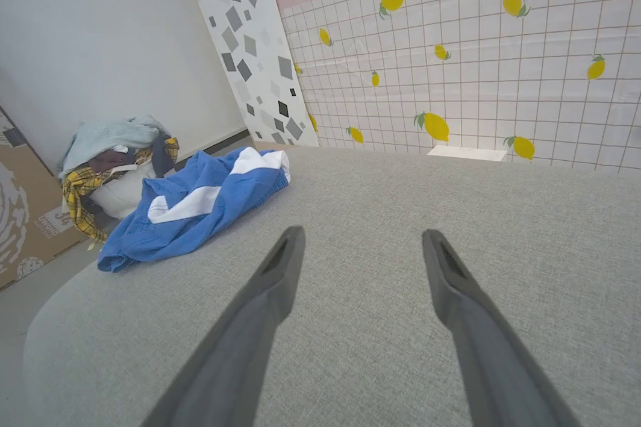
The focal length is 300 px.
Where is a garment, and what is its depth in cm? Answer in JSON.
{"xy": [193, 203], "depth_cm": 35.4}
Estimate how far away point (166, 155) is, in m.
1.29
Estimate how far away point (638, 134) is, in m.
0.63
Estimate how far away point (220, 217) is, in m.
0.35
